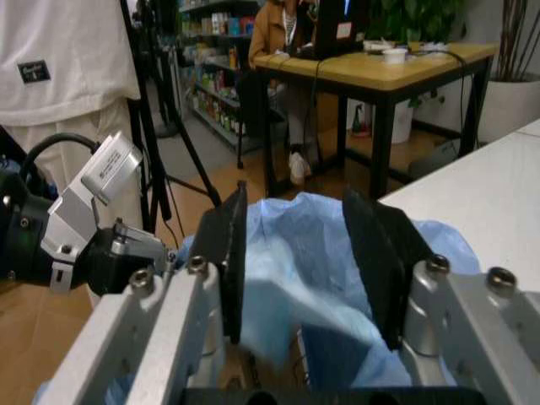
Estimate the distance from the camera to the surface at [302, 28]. 1.83 m
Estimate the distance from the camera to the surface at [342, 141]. 2.28 m
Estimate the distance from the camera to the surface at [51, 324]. 1.32 m
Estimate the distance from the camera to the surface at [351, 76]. 1.08 m
